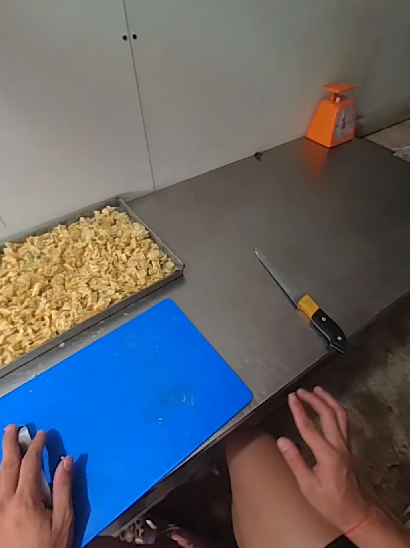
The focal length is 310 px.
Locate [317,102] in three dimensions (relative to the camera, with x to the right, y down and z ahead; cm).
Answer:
(35.1, -53.6, 96.3)

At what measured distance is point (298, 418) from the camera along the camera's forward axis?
0.462 metres

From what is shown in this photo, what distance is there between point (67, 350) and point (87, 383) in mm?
81

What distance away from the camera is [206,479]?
102.9 centimetres

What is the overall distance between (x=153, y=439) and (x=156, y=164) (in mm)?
630

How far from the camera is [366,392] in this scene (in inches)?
50.68

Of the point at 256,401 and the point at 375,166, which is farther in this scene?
the point at 375,166

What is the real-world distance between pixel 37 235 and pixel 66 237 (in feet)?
0.213

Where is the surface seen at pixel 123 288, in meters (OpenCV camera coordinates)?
(-0.159, 0.029, 0.606)

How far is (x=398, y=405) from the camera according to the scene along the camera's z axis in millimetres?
1262

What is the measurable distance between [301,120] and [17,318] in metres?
0.972

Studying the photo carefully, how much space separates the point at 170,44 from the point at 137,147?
221mm

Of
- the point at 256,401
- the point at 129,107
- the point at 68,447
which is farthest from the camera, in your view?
the point at 129,107

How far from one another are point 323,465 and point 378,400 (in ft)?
3.388

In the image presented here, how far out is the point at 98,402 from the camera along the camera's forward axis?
0.477 metres

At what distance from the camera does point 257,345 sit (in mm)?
543

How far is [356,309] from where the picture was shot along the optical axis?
24.38 inches

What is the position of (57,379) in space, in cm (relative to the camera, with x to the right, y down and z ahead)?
(-23.8, 17.0, 49.8)

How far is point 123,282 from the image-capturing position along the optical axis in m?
0.616

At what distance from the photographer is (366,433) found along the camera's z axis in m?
1.171

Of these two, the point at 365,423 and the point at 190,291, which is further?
the point at 365,423

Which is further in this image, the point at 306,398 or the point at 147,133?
the point at 147,133

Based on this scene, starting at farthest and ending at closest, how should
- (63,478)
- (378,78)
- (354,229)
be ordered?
1. (378,78)
2. (354,229)
3. (63,478)
